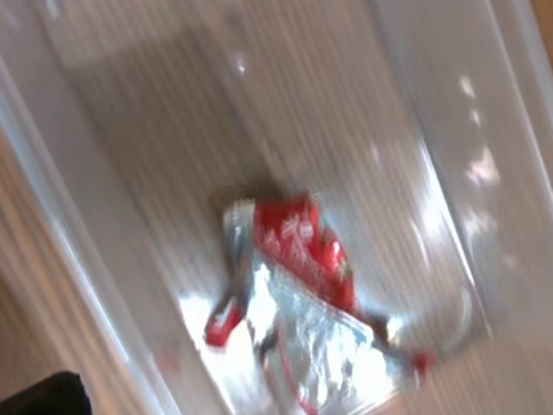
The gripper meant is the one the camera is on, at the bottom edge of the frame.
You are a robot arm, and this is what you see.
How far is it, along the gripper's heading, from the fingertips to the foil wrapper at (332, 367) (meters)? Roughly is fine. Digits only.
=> 0.15
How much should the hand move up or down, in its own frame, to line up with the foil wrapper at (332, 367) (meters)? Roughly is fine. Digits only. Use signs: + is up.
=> -0.13
